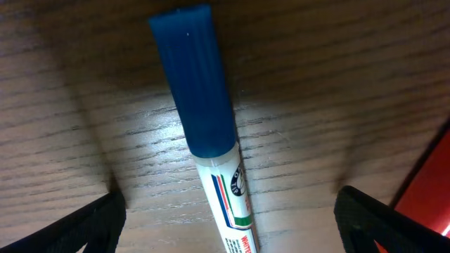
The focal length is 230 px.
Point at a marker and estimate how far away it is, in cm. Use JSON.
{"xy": [181, 27], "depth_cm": 5.2}
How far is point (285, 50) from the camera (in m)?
0.064
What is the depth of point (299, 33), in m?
0.062
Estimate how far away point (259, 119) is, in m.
0.077
